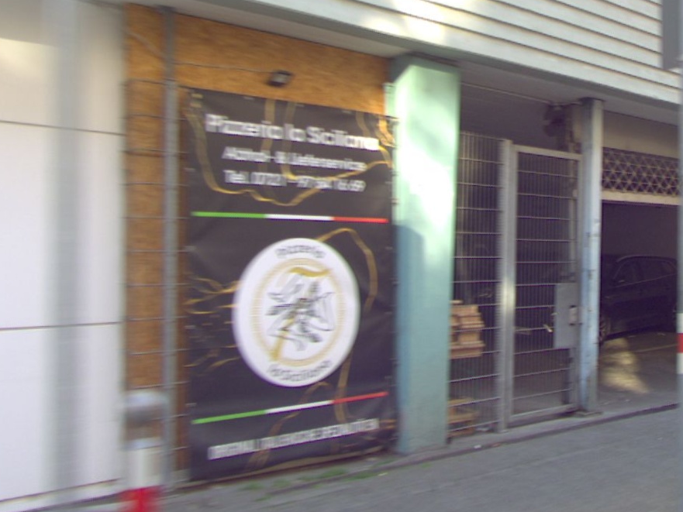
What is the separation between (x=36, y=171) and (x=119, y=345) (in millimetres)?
1134

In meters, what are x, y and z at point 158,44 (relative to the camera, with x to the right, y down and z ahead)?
(-1.14, -1.29, 5.12)

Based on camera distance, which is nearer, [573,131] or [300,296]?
[300,296]

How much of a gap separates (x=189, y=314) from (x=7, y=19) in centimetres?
195

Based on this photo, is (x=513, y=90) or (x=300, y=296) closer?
(x=300, y=296)

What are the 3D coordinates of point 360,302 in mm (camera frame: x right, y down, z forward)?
(157, 330, 5773)

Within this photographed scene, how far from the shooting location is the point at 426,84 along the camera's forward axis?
590 centimetres

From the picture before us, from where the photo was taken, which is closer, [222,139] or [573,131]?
[222,139]

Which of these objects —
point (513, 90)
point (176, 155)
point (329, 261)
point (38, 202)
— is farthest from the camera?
point (513, 90)

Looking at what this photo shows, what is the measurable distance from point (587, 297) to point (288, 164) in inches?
138

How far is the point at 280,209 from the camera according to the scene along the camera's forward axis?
5353 mm

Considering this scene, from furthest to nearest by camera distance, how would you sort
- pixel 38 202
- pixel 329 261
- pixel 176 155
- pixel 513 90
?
pixel 513 90 > pixel 329 261 > pixel 176 155 > pixel 38 202

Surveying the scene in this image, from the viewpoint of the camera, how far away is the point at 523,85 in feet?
23.1

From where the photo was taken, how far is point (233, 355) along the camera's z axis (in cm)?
519

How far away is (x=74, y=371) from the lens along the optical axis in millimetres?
5030

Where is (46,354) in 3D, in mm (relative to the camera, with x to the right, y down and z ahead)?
(-1731, 568, 4940)

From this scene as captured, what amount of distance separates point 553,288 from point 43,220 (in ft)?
14.0

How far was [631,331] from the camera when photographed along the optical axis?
13658mm

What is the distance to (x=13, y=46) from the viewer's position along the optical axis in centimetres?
483

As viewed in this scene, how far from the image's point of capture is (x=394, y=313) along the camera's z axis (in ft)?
19.8

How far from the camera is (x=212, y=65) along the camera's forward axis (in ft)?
17.4

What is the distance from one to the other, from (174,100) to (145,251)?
3.09 ft

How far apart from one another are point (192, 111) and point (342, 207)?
1.22 meters
